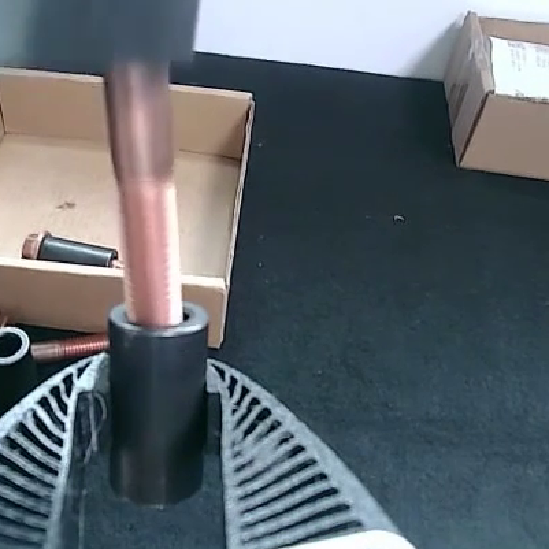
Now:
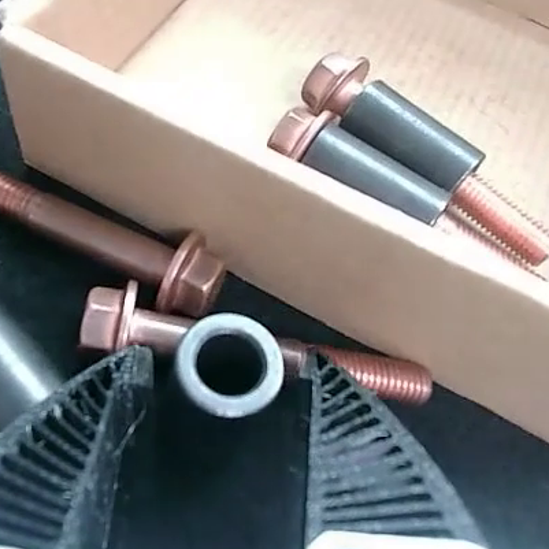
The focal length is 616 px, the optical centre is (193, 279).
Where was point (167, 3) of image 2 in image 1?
out of view
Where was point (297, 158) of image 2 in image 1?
[36, 257]
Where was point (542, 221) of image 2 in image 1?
[182, 247]
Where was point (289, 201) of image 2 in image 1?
[20, 275]
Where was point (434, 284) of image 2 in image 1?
[93, 287]
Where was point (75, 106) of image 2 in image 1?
out of view
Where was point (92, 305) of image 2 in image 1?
out of view
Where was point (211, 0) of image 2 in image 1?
out of view
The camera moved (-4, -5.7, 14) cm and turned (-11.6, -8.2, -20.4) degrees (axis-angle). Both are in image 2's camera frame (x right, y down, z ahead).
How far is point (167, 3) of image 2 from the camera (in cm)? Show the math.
Match in image 1: out of view, so can't triangulate
Depth by eye ≈ 18.6 cm
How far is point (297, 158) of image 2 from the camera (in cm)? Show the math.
Match in image 1: (36, 257)
Lens distortion: small
Without the rotation = (36, 257) rotated by (11.6, 8.2, 20.4) degrees = (162, 95)
Shift in x = 162 - 297 = -135 px
Pixels from centre = 162 - 193 = -31 px
Depth = (focal length × move right - pixels from centre × move ahead) / shift = (616 × (-4) - (-31) × 14) / (-135) = (-2464 - (-434)) / (-135) = -2030 / (-135) = 15.0 cm
